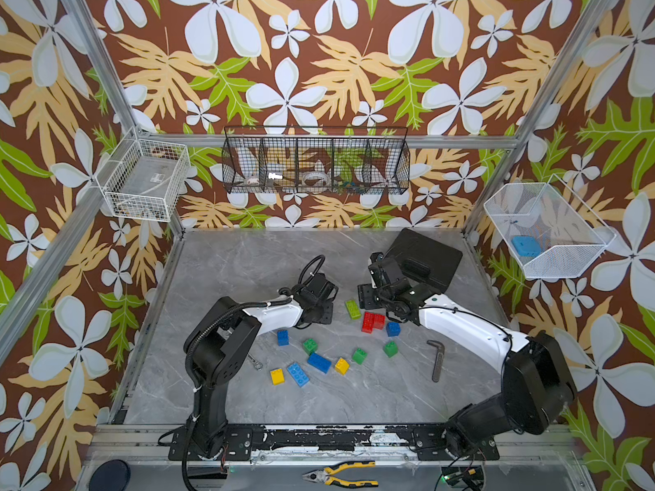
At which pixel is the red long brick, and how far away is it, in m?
(371, 322), 0.949 m
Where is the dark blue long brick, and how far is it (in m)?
(323, 364), 0.877 m
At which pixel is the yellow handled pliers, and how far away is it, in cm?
(326, 474), 70.6 cm
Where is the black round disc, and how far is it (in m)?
(112, 475), 0.695 m
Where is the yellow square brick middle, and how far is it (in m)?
(342, 367), 0.865 m
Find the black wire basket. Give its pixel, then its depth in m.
(338, 160), 0.978 m
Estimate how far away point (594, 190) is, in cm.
69.9
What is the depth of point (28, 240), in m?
0.585
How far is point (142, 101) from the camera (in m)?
0.873
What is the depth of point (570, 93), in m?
0.787
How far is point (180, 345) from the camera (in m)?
0.922
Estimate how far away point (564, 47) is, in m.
0.768
